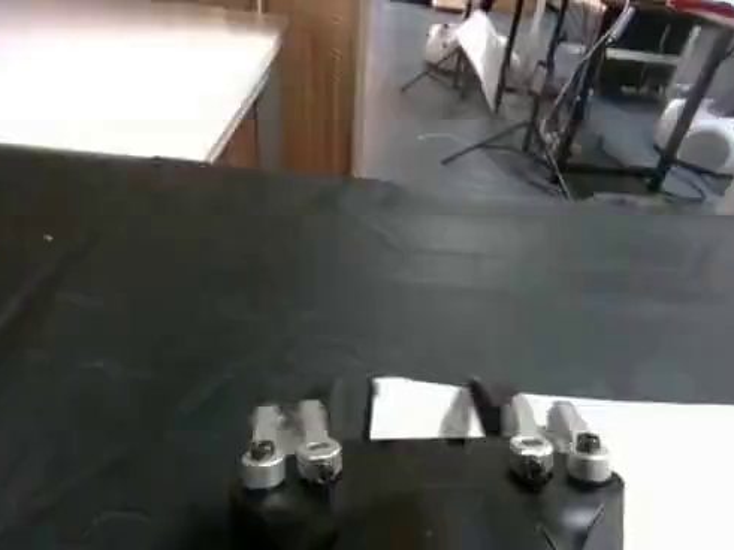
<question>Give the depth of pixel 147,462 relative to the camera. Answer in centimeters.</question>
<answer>20.1 cm.</answer>
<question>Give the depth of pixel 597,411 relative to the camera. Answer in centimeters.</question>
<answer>23.4 cm.</answer>
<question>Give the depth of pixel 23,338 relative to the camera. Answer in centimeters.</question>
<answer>24.7 cm.</answer>
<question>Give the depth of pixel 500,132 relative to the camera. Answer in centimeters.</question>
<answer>281.6 cm.</answer>
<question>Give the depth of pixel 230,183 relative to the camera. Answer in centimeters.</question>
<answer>37.8 cm.</answer>
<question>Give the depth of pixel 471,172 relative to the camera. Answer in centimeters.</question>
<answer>238.6 cm.</answer>
